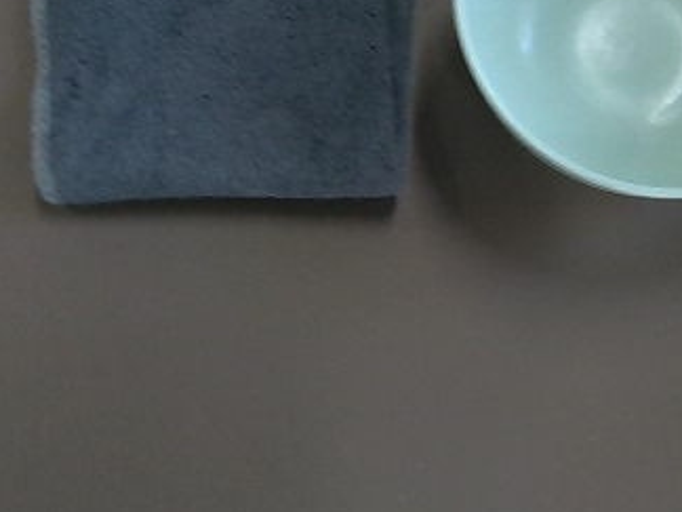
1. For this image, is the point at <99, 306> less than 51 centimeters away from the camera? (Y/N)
Y
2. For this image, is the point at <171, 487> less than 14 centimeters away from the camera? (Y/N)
N
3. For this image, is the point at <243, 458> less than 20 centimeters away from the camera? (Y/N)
N
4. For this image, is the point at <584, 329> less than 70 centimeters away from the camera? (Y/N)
Y
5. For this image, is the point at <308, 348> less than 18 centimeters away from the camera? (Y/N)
N
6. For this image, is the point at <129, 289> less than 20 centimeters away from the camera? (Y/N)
N
